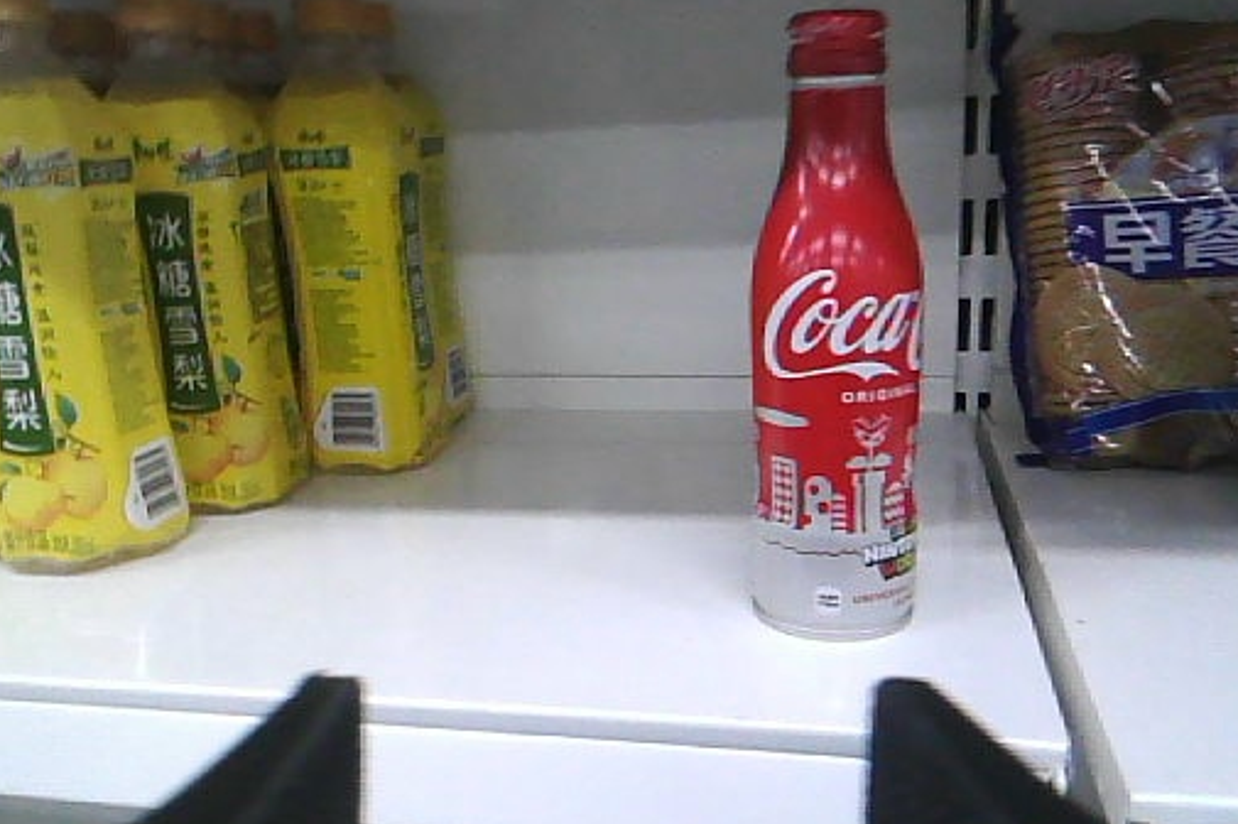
Weighing the coke against the shelf for camera distance, the nearer is the coke.
The coke is roughly 5.0 cm across.
